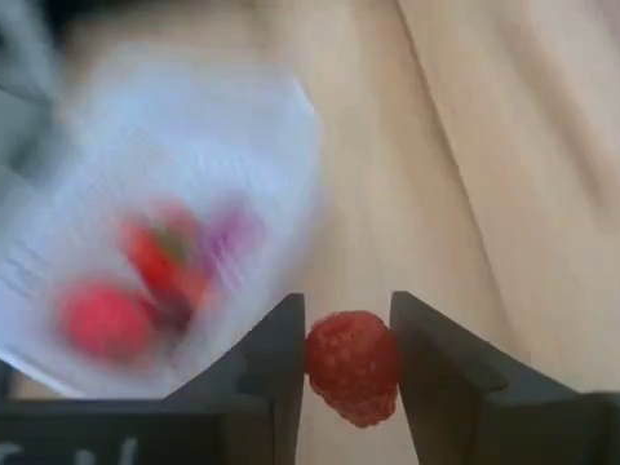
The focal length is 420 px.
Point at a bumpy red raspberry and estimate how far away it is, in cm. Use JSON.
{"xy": [353, 364], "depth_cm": 9.4}
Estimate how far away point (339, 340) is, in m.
0.097
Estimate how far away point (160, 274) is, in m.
0.272
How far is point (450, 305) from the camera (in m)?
0.237
